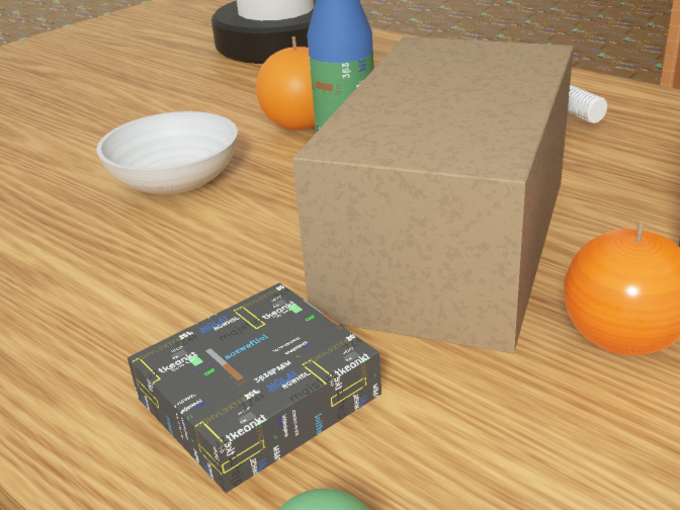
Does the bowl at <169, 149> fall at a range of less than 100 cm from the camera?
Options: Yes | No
Yes
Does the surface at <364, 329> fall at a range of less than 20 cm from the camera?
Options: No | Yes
No
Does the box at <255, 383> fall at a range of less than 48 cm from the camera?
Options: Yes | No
Yes
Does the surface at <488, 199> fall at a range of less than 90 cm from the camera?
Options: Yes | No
Yes
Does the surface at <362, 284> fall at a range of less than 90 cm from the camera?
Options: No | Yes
Yes
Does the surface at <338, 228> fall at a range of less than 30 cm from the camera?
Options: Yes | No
No
